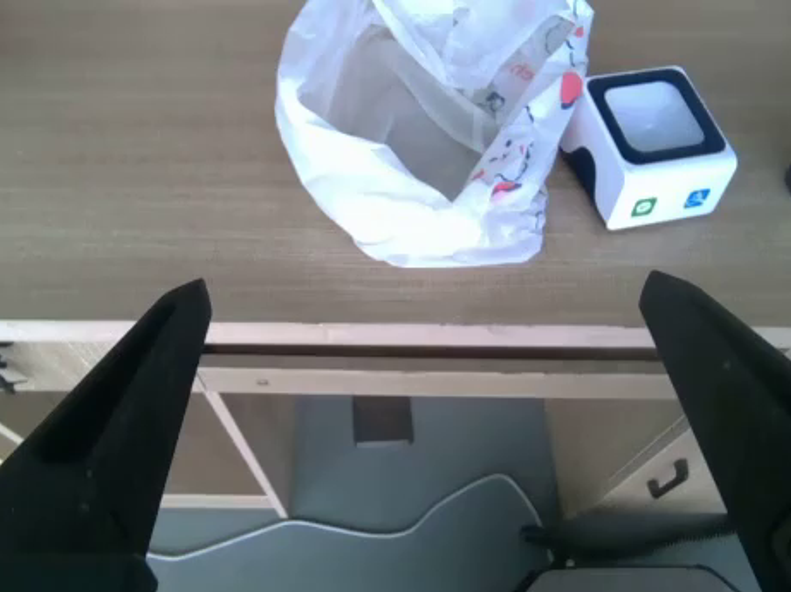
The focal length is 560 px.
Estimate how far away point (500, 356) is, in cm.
49.2
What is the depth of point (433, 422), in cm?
112.1
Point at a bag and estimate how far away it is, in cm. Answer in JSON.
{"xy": [433, 84], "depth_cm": 52.7}
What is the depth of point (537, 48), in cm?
47.7
